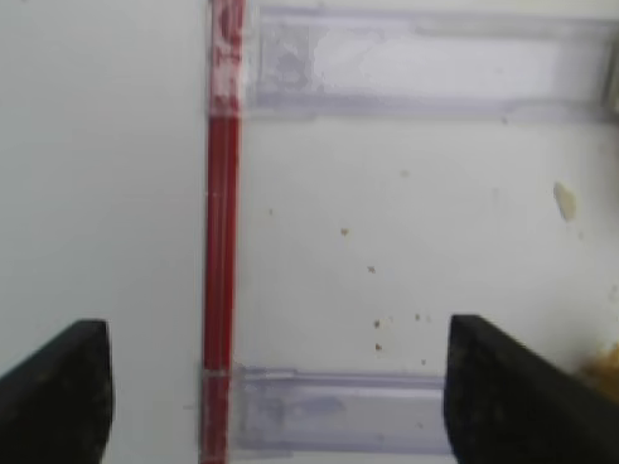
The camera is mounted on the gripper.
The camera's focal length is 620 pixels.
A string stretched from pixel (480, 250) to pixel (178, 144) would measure 4.6 in.
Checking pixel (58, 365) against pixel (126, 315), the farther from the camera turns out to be pixel (126, 315).
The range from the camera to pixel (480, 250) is 9.2 in.
